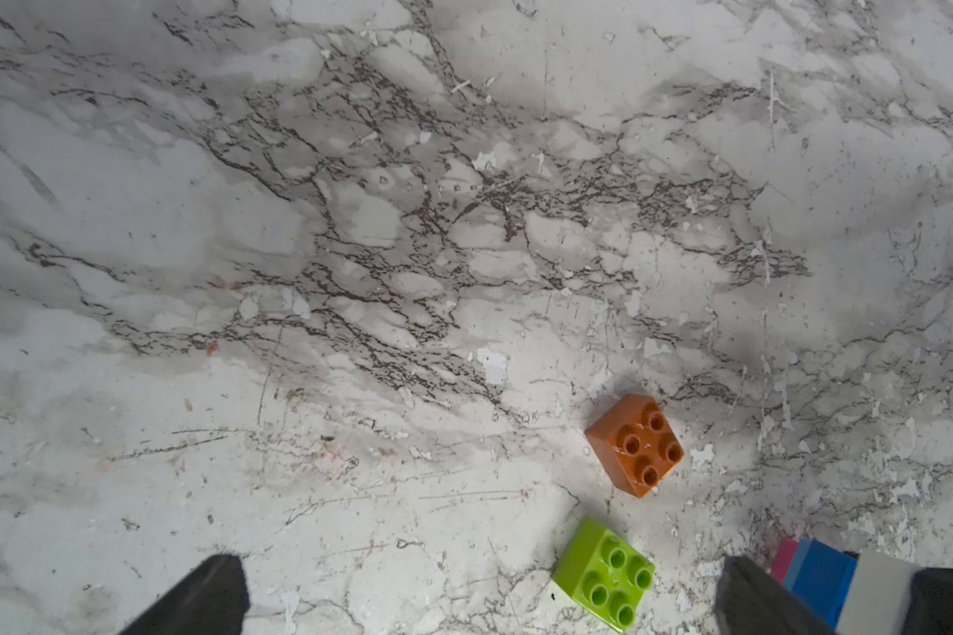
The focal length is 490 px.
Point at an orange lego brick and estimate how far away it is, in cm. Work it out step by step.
Location: (633, 438)
Edges: (603, 466), (668, 424)
Size in pixels = √((668 − 603)² + (466 − 424)²) = 77 px
Actual size ≈ 3.5 cm
Distance from the camera = focal length × actual size ÷ size in pixels = 490 × 3.5 ÷ 77 = 22.3 cm
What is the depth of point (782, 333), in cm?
27.7
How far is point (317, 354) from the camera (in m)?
0.20
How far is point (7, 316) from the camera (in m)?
0.17
